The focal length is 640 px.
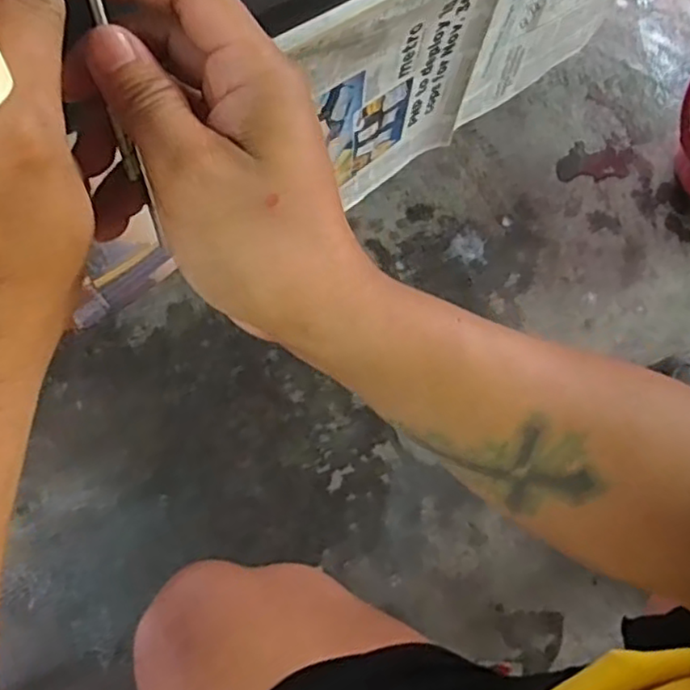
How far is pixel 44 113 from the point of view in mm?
186

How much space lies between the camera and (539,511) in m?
0.29

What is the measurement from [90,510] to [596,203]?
0.84m

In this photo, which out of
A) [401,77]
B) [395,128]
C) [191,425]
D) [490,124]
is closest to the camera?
[401,77]

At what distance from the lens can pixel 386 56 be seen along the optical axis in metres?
0.45

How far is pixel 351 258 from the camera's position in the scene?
23.9cm

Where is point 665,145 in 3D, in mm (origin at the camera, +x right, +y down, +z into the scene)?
(539, -334, 997)

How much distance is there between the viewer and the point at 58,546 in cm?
84.6

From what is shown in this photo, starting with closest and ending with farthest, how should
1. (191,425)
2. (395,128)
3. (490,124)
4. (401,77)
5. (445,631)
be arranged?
(401,77), (395,128), (445,631), (191,425), (490,124)

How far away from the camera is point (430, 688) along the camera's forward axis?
51.7 centimetres

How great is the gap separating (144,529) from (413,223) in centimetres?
55.2

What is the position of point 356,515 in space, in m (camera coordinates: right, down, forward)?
(0.020, 0.212, 0.852)

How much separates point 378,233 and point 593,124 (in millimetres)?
439

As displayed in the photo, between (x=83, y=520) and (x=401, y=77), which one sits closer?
(x=401, y=77)

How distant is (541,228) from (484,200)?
100mm

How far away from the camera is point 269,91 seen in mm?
216

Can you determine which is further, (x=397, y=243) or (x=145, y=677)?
(x=397, y=243)

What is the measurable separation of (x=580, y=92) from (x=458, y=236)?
38.6 cm

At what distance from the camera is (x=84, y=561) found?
84.4cm

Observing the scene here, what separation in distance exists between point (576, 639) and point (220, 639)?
45.4 cm

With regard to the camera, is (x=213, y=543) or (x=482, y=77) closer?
(x=482, y=77)

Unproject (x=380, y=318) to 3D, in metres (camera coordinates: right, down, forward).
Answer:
(0.014, -0.011, 0.241)

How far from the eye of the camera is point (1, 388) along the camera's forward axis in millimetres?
213
